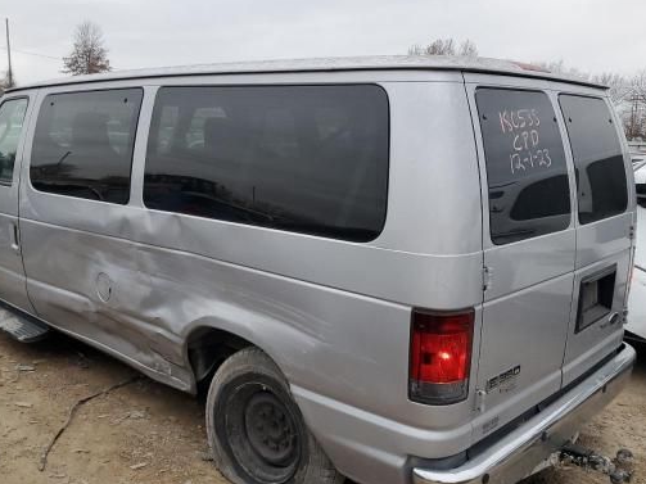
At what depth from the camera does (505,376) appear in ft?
8.50

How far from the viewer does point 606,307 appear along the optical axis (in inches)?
133

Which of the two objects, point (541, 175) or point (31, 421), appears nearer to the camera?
point (541, 175)

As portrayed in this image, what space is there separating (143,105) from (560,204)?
2169mm

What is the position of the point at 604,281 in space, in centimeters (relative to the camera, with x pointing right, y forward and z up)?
(142, 329, -20)

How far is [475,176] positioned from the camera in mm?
2348

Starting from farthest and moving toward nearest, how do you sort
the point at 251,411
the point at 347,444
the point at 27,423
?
the point at 27,423 → the point at 251,411 → the point at 347,444

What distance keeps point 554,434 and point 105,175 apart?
2.67 m

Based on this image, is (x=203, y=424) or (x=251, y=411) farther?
(x=203, y=424)

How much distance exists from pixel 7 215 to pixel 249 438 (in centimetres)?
254

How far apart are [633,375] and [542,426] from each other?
272 cm

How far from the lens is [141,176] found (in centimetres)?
336

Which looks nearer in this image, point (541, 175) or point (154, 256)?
point (541, 175)

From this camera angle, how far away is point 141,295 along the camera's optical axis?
11.2 ft

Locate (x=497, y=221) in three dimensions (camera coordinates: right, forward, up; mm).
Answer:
(657, 2446, 77)

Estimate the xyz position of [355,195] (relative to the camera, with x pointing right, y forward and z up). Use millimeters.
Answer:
(123, 2489, 178)

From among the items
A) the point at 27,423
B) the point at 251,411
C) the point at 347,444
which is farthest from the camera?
the point at 27,423

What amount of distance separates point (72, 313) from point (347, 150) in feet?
7.95

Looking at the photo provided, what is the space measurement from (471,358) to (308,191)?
92 cm

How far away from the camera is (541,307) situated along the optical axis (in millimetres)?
2731

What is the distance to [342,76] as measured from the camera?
2607 millimetres

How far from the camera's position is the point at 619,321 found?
3.55 m

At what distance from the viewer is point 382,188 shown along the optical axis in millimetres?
2408
